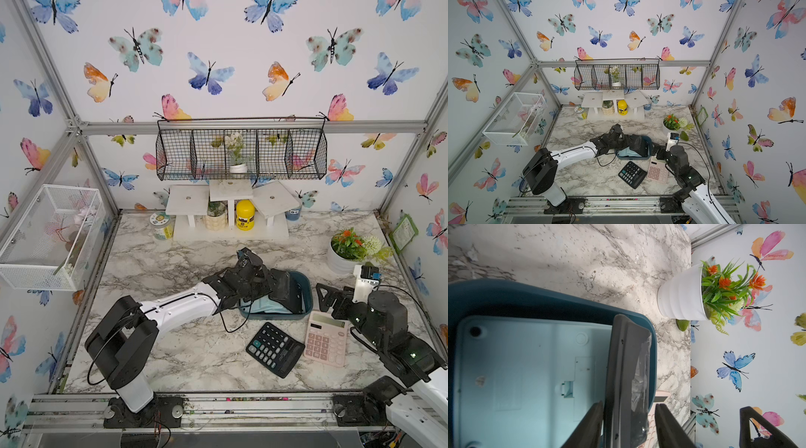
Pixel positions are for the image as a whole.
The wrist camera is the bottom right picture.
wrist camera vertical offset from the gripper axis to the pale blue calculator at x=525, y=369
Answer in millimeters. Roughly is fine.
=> Up by 15 mm.
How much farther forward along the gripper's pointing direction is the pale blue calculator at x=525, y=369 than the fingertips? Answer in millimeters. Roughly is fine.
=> About 25 mm.
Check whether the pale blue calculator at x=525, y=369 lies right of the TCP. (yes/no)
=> No.
